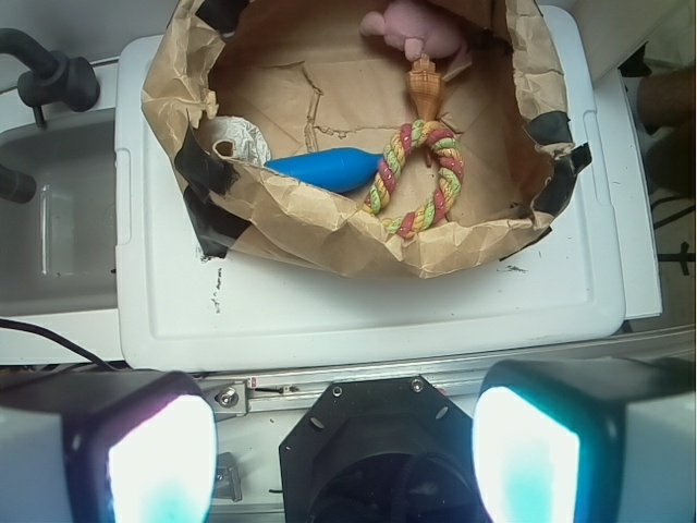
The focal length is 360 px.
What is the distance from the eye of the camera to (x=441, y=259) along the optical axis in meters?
0.188

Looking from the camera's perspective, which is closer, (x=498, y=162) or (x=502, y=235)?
(x=502, y=235)

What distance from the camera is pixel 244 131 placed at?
254 mm

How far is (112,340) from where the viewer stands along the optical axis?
1.007 feet

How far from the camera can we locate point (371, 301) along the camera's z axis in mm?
286

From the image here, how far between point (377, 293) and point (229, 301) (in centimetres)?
12.0

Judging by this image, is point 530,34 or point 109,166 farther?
point 109,166

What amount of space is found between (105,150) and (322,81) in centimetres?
21.2

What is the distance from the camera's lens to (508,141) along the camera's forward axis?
28.5 centimetres

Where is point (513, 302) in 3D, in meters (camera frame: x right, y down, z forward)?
(0.145, 0.028, 0.282)

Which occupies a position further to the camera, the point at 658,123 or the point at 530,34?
the point at 658,123

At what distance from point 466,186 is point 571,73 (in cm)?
13.6

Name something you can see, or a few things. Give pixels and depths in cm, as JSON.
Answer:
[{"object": "brown paper bag", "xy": [316, 224], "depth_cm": 18.5}, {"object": "orange shell", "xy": [425, 93], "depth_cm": 27.0}]

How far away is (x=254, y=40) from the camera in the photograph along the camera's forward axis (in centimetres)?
29.3

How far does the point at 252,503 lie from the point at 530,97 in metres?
0.350

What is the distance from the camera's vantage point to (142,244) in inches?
11.76

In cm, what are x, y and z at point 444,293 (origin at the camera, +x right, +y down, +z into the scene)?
(9.0, 2.1, 28.4)

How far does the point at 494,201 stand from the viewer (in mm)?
287
